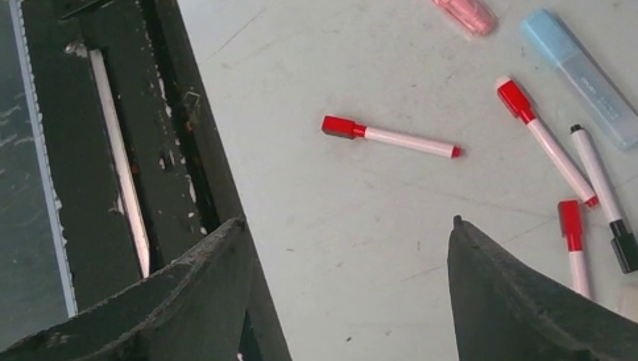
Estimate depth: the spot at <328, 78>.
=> Its depth is about 45.5 cm.
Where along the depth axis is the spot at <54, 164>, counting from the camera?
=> Somewhere near 50.3 cm.
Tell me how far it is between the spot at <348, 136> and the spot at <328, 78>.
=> The distance is about 5.6 cm.
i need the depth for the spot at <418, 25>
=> I'd estimate 44.4 cm.
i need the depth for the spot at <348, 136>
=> Roughly 43.0 cm.
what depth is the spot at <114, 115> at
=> Roughly 50.0 cm.
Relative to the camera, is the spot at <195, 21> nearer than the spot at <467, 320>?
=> Nope
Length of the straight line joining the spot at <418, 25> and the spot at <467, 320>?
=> That's roughly 35.9 cm.
